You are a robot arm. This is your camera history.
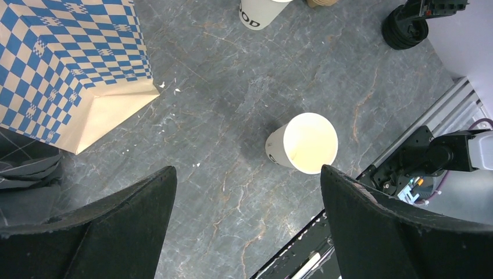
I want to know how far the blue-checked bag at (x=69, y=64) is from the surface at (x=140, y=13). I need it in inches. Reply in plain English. They're about 8.8in apart.
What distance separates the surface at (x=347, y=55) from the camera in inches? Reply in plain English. 21.0in from the camera.
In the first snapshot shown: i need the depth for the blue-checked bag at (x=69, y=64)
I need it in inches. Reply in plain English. About 9.4in from the camera.
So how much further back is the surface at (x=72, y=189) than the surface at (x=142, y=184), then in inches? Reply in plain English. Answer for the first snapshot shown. By about 9.8in.
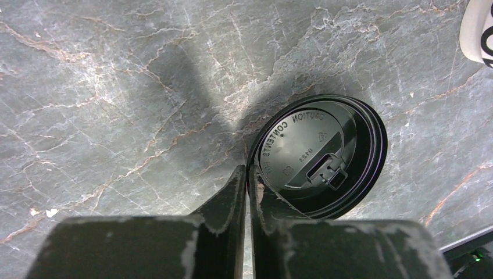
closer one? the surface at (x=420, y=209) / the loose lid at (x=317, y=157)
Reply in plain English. That would be the loose lid at (x=317, y=157).
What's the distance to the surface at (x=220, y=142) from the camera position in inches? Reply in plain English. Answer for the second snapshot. The surface at (x=220, y=142) sits about 5.7in away.
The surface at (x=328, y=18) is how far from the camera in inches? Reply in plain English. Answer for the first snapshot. Estimated at 20.7in.
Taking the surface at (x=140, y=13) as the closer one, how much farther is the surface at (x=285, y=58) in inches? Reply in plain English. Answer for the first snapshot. 2.9in.
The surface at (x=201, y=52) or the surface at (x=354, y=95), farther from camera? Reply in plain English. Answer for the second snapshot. The surface at (x=354, y=95) is the more distant one.
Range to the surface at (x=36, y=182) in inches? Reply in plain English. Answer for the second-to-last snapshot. About 11.7in.
